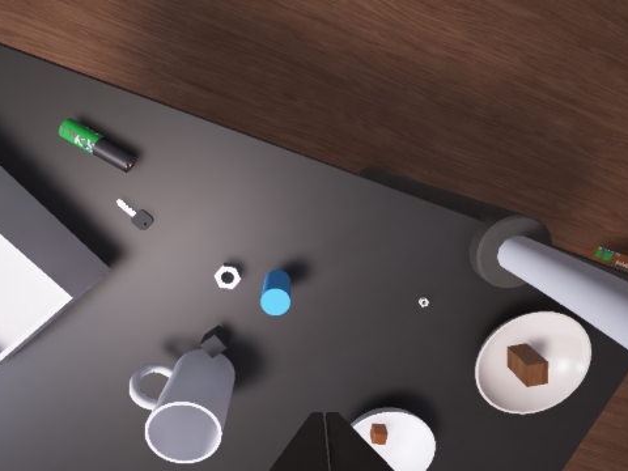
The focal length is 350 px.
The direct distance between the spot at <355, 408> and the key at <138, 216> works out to 372 millimetres.
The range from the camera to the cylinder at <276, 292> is 360 millimetres.
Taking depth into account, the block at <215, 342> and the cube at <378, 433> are 250 millimetres apart.
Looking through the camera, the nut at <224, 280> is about 404 millimetres away.
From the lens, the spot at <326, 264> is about 415 millimetres away.
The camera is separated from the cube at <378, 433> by 459 millimetres.
